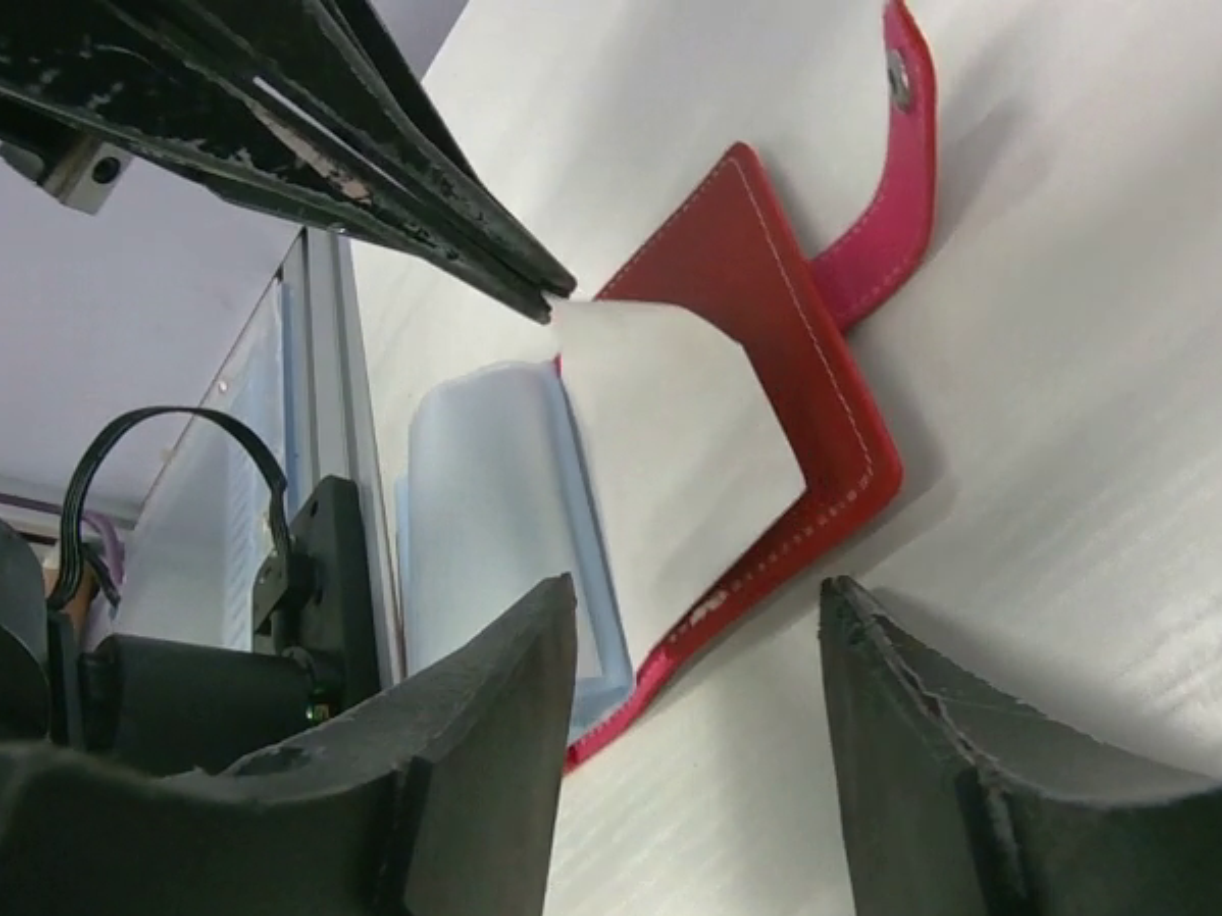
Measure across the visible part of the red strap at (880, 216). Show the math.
True size ≈ 4.8 cm
Opposite edges: (849, 326), (928, 50)
Size in the image = sqrt((928 - 849)^2 + (326 - 50)^2) = 287 px
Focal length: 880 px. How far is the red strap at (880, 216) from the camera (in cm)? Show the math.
Distance = focal length * true size / size in the image = 880 * 4.8 / 287 = 14.7 cm
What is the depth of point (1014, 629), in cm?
12.9
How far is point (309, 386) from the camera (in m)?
0.389
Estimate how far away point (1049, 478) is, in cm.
13.1
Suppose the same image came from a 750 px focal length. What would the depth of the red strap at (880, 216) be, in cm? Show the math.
Distance = focal length * true size / size in the image = 750 * 4.8 / 287 = 12.5 cm
